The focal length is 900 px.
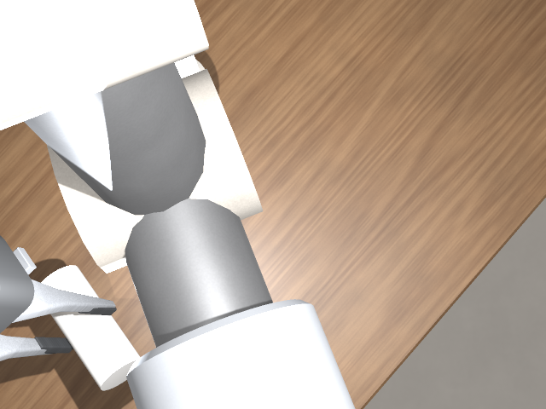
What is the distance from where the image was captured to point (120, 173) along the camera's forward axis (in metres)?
0.276

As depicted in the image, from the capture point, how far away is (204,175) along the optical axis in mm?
328

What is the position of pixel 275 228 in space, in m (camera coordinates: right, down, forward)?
(0.002, 0.019, 0.682)

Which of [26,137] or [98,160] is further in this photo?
[26,137]

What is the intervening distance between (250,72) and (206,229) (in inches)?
15.12

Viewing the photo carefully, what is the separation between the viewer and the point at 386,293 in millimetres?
677

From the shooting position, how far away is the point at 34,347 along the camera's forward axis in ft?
1.724

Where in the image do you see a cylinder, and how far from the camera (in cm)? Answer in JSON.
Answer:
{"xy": [93, 333], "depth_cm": 54.8}

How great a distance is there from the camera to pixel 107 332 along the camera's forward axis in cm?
55.0

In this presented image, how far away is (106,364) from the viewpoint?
54.1cm

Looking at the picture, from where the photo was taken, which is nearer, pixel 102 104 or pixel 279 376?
pixel 102 104

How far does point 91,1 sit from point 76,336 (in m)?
0.401

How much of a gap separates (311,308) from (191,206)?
0.058 meters

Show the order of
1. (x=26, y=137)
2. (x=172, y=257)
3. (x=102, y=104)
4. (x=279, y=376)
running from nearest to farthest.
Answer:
1. (x=102, y=104)
2. (x=279, y=376)
3. (x=172, y=257)
4. (x=26, y=137)

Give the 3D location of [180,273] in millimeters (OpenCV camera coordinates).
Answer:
(-33, 25, 321)

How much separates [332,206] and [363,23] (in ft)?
0.478

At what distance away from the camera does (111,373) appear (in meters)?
0.538

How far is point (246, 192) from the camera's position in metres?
0.336
